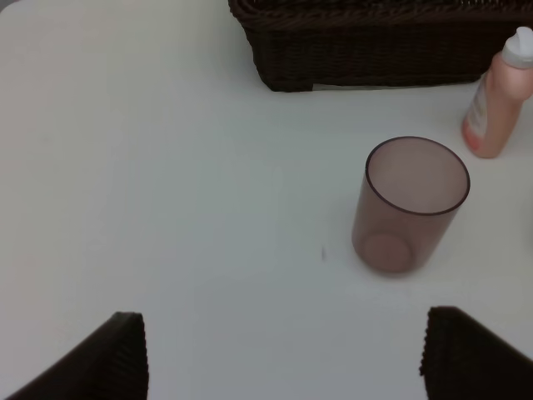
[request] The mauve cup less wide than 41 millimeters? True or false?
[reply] false
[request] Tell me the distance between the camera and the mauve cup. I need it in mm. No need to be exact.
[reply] That's 376 millimeters.
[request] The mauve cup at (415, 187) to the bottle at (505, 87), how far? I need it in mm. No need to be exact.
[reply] About 128 millimeters, straight-line.
